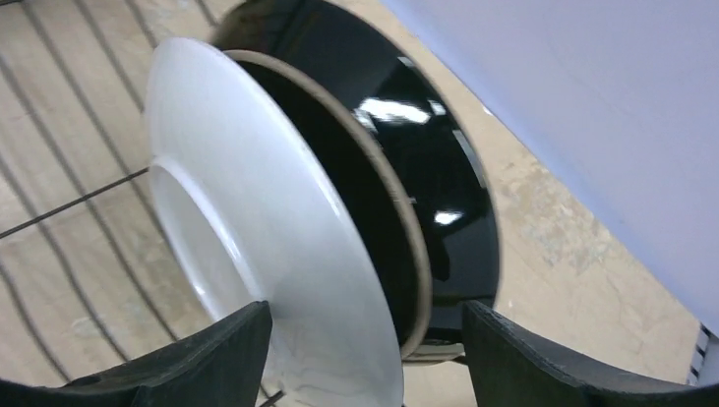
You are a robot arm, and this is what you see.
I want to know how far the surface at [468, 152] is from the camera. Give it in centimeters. 15.0 cm.
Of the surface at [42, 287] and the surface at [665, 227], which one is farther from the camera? The surface at [665, 227].
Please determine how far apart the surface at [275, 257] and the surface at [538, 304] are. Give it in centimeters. 35.6 cm.
